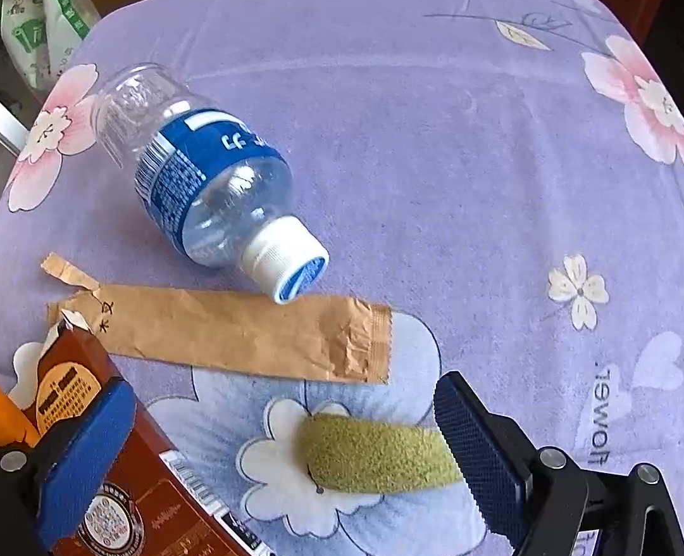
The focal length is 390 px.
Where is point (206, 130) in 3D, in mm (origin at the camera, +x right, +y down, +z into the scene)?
(-56, -63, 151)

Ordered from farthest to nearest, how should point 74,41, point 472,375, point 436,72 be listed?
1. point 74,41
2. point 436,72
3. point 472,375

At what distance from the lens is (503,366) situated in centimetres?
17.1

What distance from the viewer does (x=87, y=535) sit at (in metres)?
0.127

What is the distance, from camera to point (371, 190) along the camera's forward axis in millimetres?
207

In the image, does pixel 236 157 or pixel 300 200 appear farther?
pixel 300 200

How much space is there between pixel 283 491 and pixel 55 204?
0.803 feet

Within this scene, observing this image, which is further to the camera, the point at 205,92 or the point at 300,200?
the point at 205,92

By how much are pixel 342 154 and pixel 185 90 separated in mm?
94

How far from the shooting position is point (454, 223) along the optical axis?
19.7cm

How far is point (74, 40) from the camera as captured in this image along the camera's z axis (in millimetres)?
661

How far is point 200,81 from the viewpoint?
0.819ft

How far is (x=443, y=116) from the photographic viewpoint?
0.729 ft

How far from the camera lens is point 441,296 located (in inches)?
7.27

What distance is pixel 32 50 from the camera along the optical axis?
2.158 feet

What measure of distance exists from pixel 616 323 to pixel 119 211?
30.0cm

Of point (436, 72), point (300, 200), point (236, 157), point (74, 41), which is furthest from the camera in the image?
point (74, 41)

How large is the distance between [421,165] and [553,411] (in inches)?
5.80

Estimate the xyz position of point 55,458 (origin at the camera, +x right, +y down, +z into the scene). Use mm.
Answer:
(-60, 40, 61)

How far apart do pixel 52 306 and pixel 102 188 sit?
0.087m

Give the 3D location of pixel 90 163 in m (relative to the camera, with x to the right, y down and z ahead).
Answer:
(-0.180, -0.085, 0.232)

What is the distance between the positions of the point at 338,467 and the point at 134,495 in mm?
92

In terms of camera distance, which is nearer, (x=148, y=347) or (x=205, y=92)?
(x=148, y=347)
